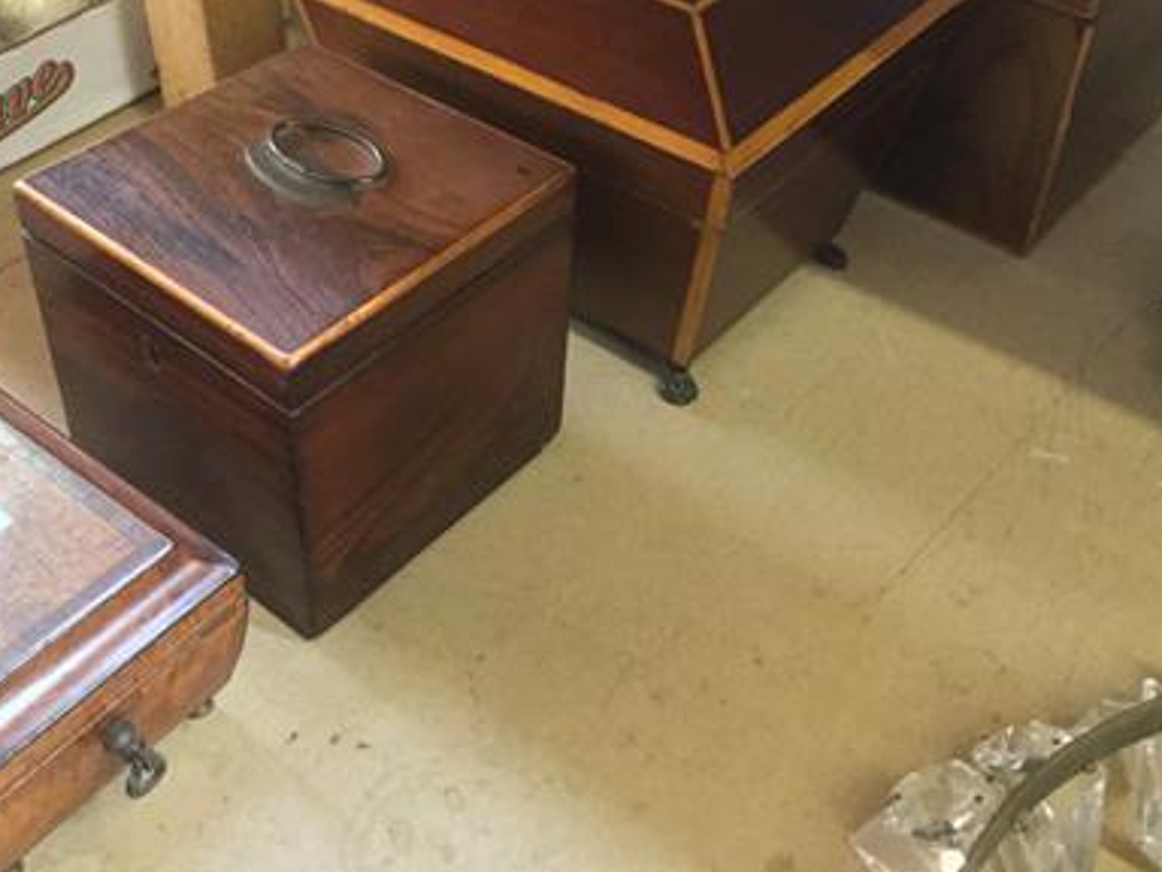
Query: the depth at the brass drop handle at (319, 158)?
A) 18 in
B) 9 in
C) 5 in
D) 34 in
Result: D)
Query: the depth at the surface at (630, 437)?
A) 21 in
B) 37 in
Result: B)
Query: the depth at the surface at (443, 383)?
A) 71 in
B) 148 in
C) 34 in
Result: C)
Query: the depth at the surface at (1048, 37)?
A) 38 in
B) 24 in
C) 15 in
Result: A)
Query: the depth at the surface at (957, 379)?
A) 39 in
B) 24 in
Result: A)
